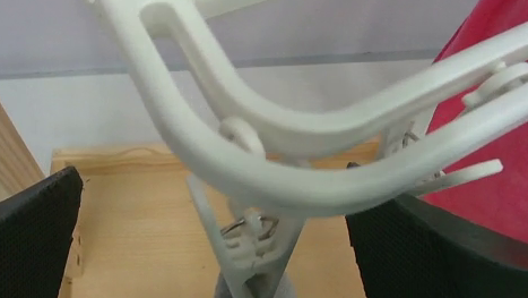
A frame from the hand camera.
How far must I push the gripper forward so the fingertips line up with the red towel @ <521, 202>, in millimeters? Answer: 129
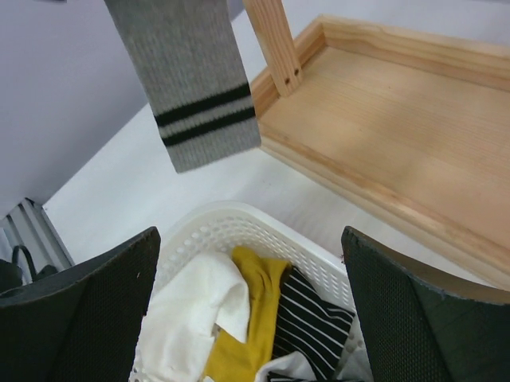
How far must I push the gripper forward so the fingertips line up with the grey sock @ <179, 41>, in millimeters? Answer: 128
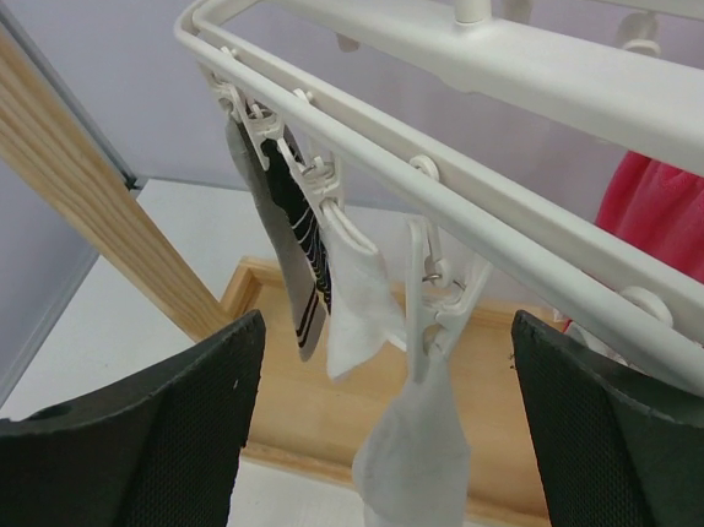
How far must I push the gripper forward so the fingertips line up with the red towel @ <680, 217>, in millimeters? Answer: 136
